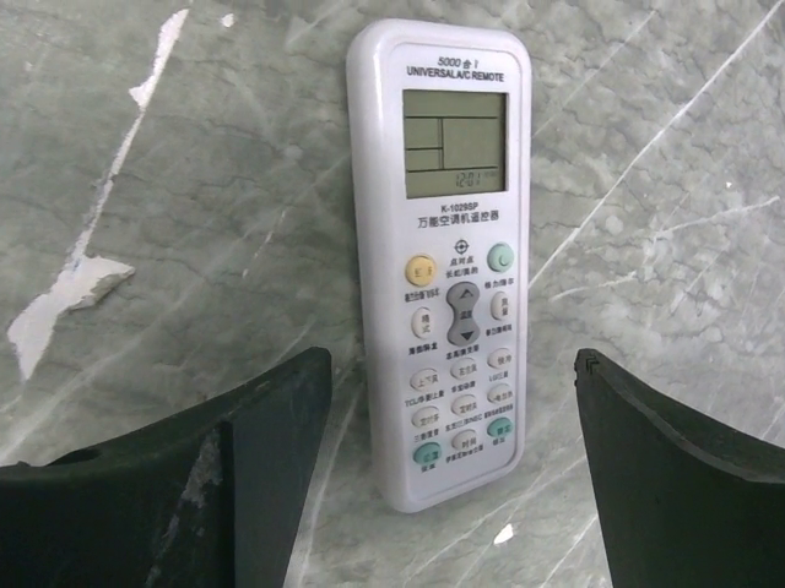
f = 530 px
end effector to the white remote control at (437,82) axial = 4 centimetres
